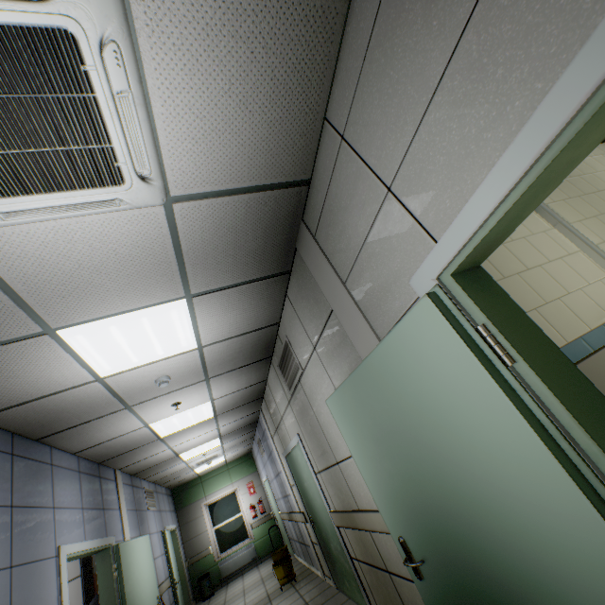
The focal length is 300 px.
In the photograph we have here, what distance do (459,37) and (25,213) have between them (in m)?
2.01

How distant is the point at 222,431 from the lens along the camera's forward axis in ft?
23.4

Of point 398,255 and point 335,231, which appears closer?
point 398,255

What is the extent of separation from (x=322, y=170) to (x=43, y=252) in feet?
5.77

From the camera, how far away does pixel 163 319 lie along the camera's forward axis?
8.96ft

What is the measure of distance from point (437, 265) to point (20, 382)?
11.0 ft

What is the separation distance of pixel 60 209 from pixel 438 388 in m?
2.06

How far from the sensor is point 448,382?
4.41 feet

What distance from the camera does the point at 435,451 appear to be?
150 cm

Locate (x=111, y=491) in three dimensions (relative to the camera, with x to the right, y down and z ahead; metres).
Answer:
(-3.39, 3.34, 5.35)

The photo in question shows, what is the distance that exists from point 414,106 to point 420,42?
8.3 inches

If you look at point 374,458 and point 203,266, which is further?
point 203,266

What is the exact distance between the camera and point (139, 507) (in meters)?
6.66

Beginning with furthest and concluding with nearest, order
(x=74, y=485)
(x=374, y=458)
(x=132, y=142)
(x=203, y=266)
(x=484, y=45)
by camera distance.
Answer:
1. (x=74, y=485)
2. (x=203, y=266)
3. (x=374, y=458)
4. (x=132, y=142)
5. (x=484, y=45)

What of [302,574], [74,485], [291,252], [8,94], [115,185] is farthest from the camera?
[302,574]

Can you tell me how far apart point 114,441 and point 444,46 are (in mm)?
5786

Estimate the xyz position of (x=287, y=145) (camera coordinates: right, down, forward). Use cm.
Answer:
(-9, -97, 187)

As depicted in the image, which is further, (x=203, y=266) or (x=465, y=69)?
(x=203, y=266)

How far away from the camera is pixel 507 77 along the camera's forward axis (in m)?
0.95

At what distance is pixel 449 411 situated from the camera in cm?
138

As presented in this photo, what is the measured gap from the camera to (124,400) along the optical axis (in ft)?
12.1

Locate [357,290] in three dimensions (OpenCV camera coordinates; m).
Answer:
(0.37, -0.08, 2.03)

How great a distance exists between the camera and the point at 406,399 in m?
1.60
